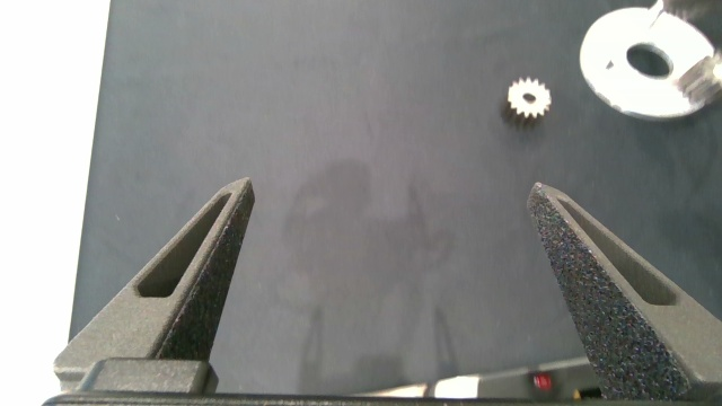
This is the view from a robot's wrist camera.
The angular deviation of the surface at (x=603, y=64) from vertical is 87 deg.
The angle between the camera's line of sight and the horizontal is 70 deg.
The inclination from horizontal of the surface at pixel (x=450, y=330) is 0 deg.
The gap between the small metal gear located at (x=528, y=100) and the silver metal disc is 5 cm.
